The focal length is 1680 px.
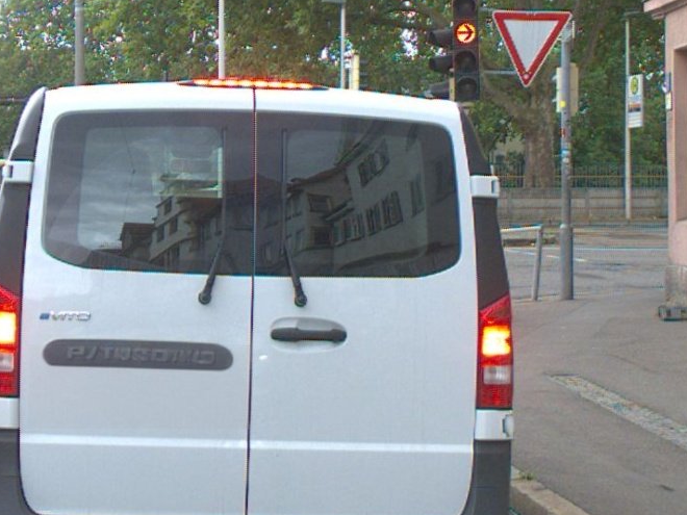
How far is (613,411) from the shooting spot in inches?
455

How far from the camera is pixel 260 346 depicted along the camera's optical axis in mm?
5478

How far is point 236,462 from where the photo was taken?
5.47 meters

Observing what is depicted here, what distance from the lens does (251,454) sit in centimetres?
542

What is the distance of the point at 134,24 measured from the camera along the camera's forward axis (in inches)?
1912

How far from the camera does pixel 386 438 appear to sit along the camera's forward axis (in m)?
5.53

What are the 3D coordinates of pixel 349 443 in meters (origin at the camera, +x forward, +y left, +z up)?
(5.50, -0.02, -0.58)

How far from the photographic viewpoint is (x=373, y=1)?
4991 cm

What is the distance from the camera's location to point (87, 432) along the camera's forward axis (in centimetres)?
538

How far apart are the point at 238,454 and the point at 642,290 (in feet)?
54.9

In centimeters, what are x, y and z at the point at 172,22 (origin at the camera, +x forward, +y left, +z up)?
(4791, 492, 644)

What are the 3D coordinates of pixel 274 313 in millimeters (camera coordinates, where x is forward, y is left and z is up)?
(5451, 224, -174)

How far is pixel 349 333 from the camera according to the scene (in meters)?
5.46
